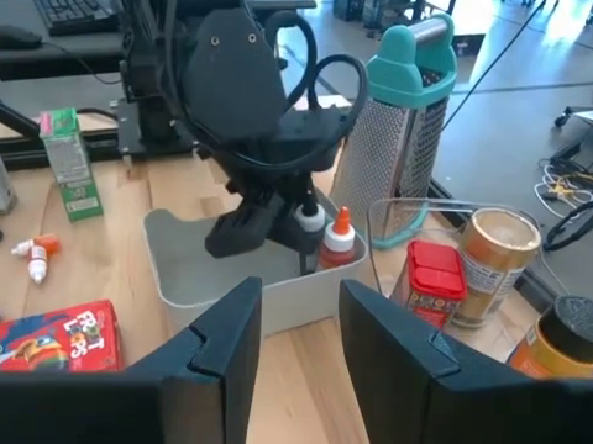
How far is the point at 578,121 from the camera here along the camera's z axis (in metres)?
2.947

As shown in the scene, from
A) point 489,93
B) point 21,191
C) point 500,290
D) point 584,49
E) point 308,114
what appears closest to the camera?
point 308,114

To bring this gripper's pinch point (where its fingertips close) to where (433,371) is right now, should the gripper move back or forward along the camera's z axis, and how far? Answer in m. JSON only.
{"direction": "back", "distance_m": 0.049}

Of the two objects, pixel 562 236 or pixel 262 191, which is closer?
pixel 262 191

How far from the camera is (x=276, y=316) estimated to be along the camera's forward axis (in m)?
0.371

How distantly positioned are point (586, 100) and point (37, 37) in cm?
396.9

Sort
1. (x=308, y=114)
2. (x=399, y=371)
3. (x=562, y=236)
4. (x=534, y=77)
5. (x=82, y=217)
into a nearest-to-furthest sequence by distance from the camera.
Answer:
(x=399, y=371), (x=308, y=114), (x=82, y=217), (x=562, y=236), (x=534, y=77)

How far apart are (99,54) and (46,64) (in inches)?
4.33

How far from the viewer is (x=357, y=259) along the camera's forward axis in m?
0.379

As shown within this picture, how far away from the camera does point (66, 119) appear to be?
0.451 metres

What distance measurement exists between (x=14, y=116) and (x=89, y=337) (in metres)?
0.386

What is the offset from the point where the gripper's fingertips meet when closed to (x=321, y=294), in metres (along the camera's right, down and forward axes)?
(0.020, 0.049, 0.269)

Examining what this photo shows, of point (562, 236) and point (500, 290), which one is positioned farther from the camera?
point (562, 236)

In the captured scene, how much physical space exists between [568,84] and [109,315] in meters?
4.458

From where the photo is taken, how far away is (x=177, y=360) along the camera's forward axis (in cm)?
6.1

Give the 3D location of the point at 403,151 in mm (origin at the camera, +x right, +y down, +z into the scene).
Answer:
(117, -78, 450)

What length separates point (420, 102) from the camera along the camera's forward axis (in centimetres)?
41.5

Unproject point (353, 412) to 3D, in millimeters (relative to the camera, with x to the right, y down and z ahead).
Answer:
(48, 162, 341)

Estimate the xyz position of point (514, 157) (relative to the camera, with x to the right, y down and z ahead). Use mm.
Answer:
(1369, -408, 2605)

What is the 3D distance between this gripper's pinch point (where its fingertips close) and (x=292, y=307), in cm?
27.0

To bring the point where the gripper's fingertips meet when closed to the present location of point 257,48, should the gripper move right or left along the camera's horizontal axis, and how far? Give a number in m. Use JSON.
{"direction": "left", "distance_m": 0.028}

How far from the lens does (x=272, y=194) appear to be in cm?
33.0

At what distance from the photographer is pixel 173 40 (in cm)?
26.1

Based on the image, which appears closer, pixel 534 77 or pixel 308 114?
pixel 308 114

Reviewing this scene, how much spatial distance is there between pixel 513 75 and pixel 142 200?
423.5 centimetres

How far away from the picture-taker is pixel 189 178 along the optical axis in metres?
0.594

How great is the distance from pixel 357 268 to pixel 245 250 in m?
0.117
